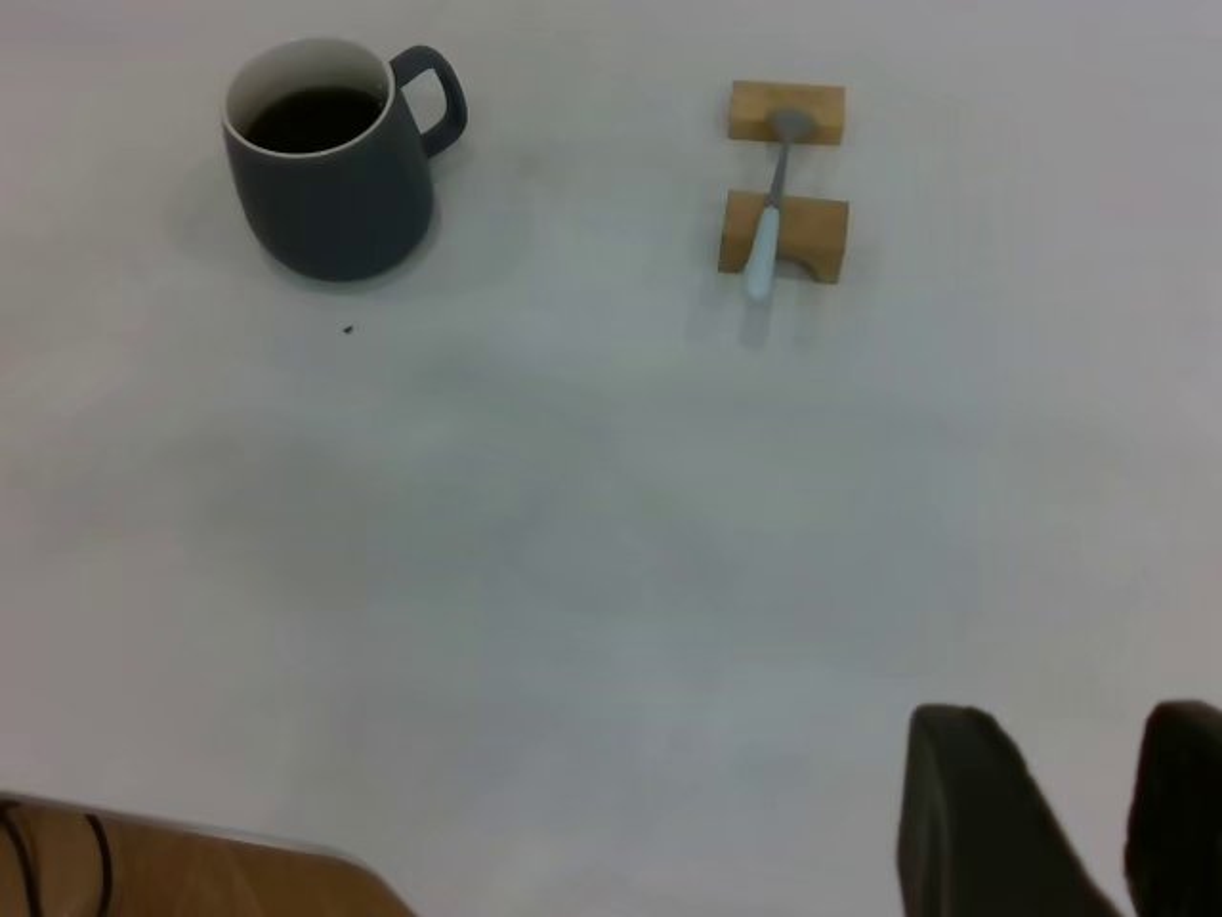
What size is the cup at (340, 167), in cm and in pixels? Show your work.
Real size ≈ 11.4 cm
Opposite edges: (331, 282), (351, 42)
Size in the image = √((351 − 331)² + (282 − 42)²) = 241 px
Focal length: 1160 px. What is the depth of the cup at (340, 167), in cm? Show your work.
Depth = focal length × real size ÷ size in the image = 1160 × 11.4 ÷ 241 = 54.9 cm
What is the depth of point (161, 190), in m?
0.625
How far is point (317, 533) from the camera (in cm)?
52.3
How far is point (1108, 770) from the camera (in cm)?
46.7
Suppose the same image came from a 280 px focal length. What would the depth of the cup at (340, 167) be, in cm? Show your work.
Depth = focal length × real size ÷ size in the image = 280 × 11.4 ÷ 241 = 13.2 cm
